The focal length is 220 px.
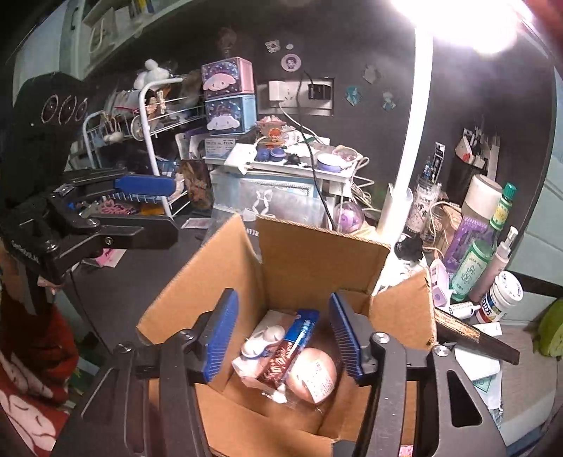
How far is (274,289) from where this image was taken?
276 mm

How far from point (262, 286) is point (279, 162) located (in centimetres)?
25.3

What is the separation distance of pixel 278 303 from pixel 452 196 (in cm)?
45.7

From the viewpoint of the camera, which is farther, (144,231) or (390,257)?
(390,257)

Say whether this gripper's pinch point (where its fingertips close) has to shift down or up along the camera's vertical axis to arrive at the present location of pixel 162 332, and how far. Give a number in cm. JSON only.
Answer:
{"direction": "down", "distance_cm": 3.2}

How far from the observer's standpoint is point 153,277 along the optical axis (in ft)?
1.265

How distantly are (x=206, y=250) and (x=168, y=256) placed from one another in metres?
0.318

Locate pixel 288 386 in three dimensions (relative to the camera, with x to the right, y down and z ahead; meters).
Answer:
(0.007, 0.157, 0.193)

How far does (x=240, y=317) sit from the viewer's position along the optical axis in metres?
0.240

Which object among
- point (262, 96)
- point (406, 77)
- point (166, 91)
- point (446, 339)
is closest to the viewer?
point (446, 339)

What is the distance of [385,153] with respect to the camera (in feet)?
1.486

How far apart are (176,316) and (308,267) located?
0.457 feet

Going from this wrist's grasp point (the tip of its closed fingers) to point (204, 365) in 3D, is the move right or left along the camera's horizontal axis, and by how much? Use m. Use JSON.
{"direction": "left", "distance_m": 0.027}

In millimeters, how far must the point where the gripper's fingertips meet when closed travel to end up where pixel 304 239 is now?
87

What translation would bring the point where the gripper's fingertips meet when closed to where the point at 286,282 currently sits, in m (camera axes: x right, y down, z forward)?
(0.006, 0.014, 0.126)

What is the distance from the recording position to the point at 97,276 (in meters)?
0.379

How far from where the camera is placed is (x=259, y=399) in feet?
0.704

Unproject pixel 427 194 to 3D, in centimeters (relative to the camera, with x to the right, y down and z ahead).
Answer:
(32.0, -10.0, 39.0)

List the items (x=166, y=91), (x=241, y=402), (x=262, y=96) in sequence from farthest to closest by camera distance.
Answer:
(x=262, y=96) > (x=166, y=91) > (x=241, y=402)

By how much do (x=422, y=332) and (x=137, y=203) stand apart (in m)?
0.737

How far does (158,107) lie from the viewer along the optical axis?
1.166ft

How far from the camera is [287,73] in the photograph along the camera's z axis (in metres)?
0.418

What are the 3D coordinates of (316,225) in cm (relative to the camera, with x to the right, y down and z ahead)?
(6.3, -2.5, 38.4)

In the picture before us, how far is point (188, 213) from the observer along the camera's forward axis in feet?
1.863

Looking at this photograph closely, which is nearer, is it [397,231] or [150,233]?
[150,233]

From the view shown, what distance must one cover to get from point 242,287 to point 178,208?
39.9 cm

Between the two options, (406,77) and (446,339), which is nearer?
(446,339)
